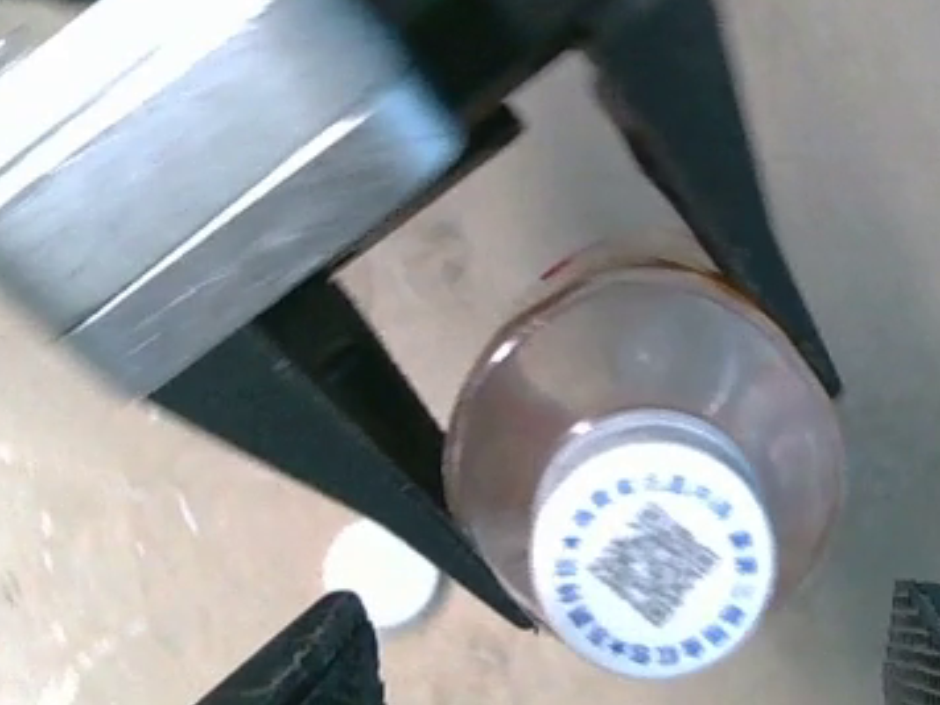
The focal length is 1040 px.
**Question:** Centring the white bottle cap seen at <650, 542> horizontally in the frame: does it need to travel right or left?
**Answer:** left

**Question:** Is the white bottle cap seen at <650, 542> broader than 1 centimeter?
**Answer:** yep

